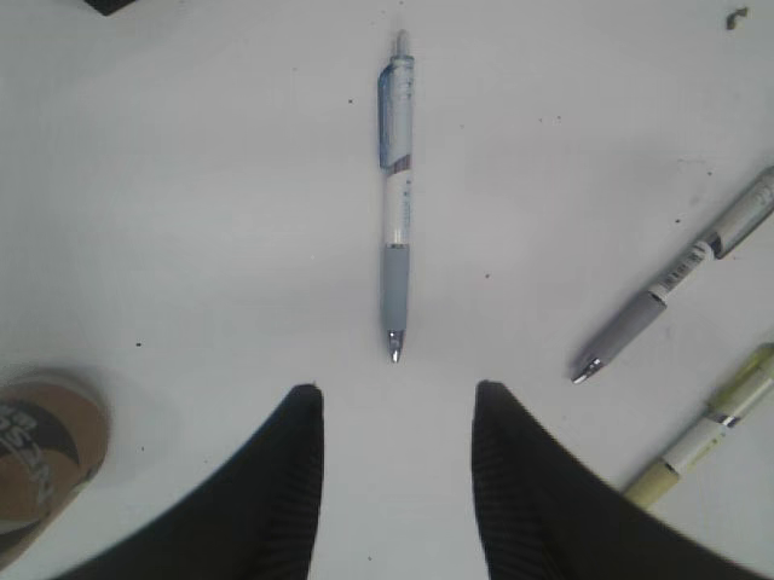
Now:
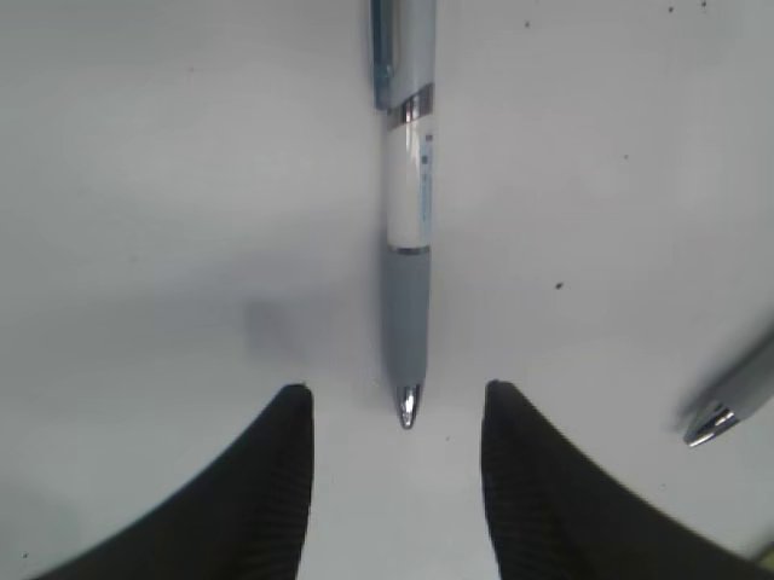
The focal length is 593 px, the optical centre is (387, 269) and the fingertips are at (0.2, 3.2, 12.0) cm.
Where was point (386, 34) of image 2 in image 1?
[386, 127]
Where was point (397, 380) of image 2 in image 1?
[388, 326]
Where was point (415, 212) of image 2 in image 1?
[401, 222]
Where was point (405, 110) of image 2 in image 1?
[396, 167]
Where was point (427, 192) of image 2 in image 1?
[407, 212]
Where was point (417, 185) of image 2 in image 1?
[402, 208]
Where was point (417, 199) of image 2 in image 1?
[401, 216]
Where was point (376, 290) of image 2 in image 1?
[377, 274]
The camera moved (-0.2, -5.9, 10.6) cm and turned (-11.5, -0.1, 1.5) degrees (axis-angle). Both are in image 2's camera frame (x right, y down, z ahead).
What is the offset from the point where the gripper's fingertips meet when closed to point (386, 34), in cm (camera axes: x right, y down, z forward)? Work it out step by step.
Match in image 1: (386, 127)
Lens distortion: small
With the camera's turn undone = (386, 127) rotated by (11.5, 0.1, -1.5) degrees = (381, -7)
Disparity in y = -7 - 34 = -41 px
Pixels from centre = -7 - 269 = -276 px
Depth = (focal length * move down - pixels from centre * move ahead) / disparity = (593 * (-5.9) - (-276) * 10.6) / (-41) = (-3498.7 - (-2925.6)) / (-41) = -573.1 / (-41) = 14.0 cm
Right of the camera = (x - centre x) * depth / focal length = (386 - 387) * 14.0 / 593 = 0.0 cm
Down from the camera = (y - centre y) * depth / focal length = (34 - 269) * 14.0 / 593 = -5.5 cm
Offset = (right, down, depth) - fingertips = (0.0, -5.5, 14.0) - (0.2, 3.2, 12.0) = (-0.2, -8.7, 2.0) cm
Would closing now pinch that exact spot? no
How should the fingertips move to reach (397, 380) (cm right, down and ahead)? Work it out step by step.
Match in image 1: (388, 326)
Lens distortion: small
With the camera's turn undone = (388, 326) rotated by (11.5, 0.1, -1.5) degrees = (389, 207)
Disparity in y = 207 - 380 = -173 px
Pixels from centre = 207 - 269 = -62 px
Depth = (focal length * move down - pixels from centre * move ahead) / disparity = (593 * (-5.9) - (-62) * 10.6) / (-173) = (-3498.7 - (-657.2)) / (-173) = -2841.5 / (-173) = 16.4 cm
Right of the camera = (x - centre x) * depth / focal length = (397 - 387) * 16.4 / 593 = 0.3 cm
Down from the camera = (y - centre y) * depth / focal length = (380 - 269) * 16.4 / 593 = 3.1 cm
Offset = (right, down, depth) - fingertips = (0.3, 3.1, 16.4) - (0.2, 3.2, 12.0) = (0.1, -0.1, 4.4) cm
Would closing now pinch that exact spot? no
